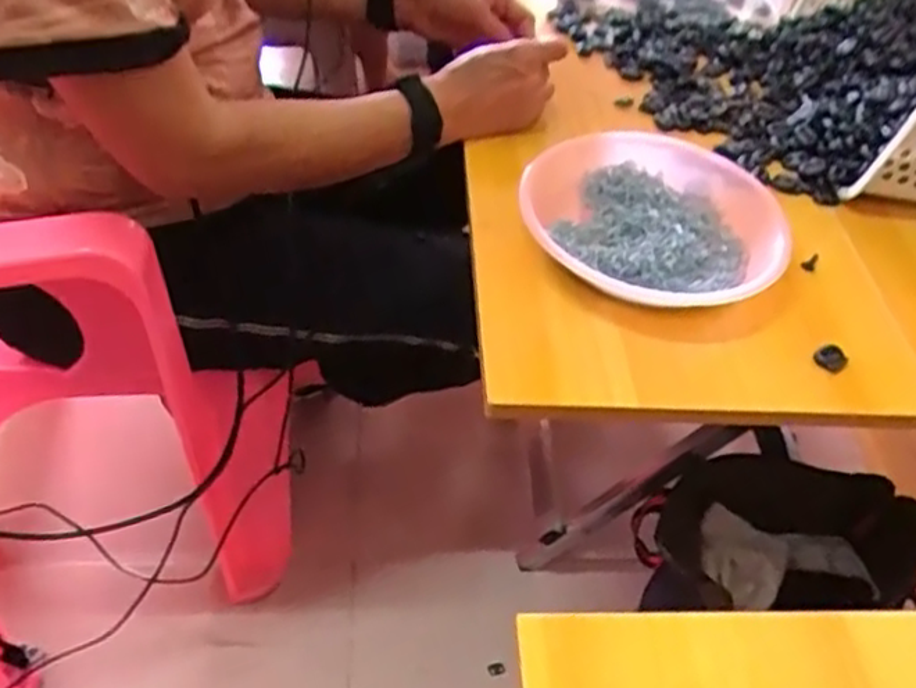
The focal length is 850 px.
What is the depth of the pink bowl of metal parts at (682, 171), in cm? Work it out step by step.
Endpoints: (518, 188), (791, 251)
Real size ≈ 21.4 cm
Size in pixels = sqrt((791 - 518)^2 + (251 - 188)^2) = 280 px
Distance from the camera = focal length * real size / size in pixels = 850 * 21.4 / 280 = 65.0 cm
